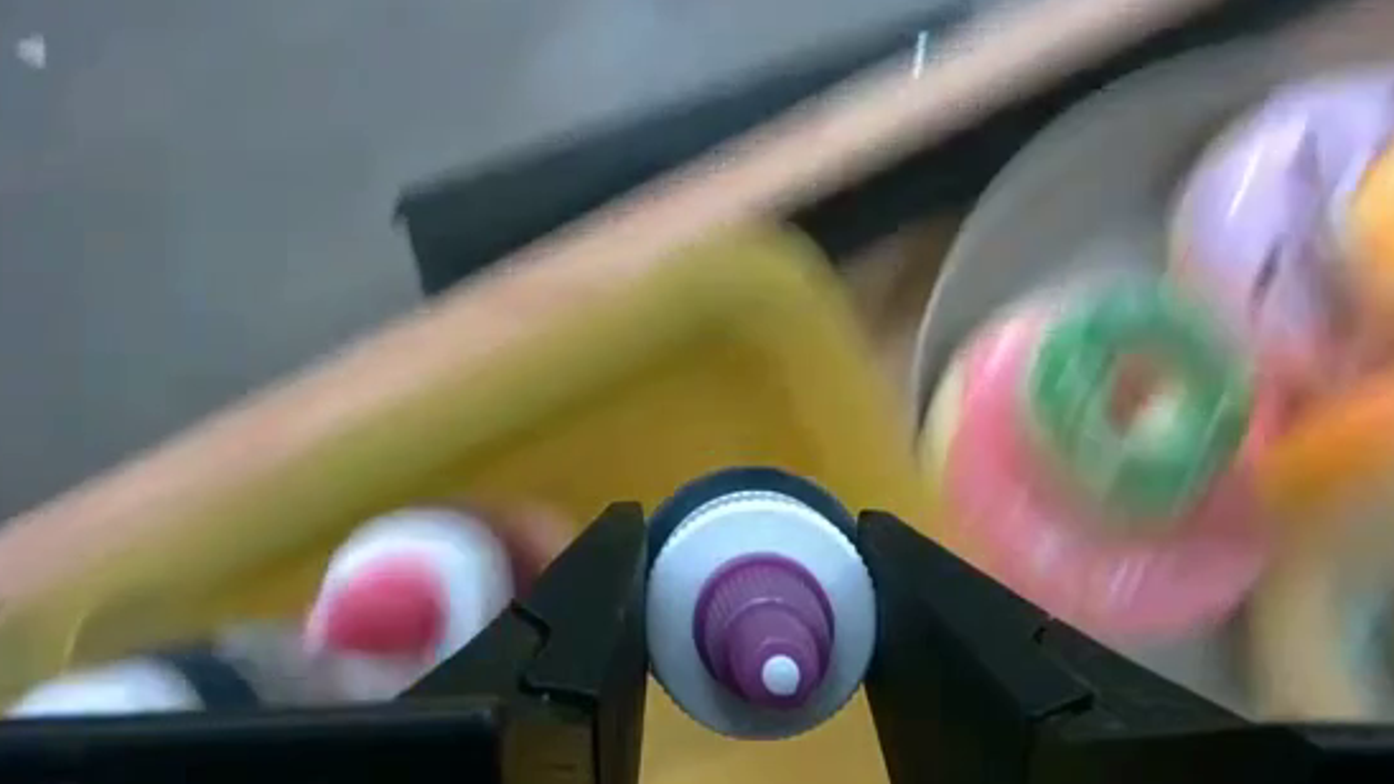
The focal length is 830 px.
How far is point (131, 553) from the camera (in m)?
0.17
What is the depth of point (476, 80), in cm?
115.4
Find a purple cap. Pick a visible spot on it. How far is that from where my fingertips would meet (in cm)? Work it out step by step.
Where the fingertips would meet: pixel (777, 556), depth ≈ 11.0 cm
Purple cap: pixel (764, 622), depth ≈ 8.2 cm
Forward = object depth - fingertip depth = 8.2 - 11.0 = -2.8 cm
Right of the fingertips ≈ -0.4 cm
Down from the fingertips ≈ 0.2 cm
Straight-line distance = sqrt(forward^2 + right^2 + down^2) = sqrt((-2.8)^2 + (-0.4)^2 + 0.2^2) = 2.8 cm
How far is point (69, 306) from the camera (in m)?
1.14
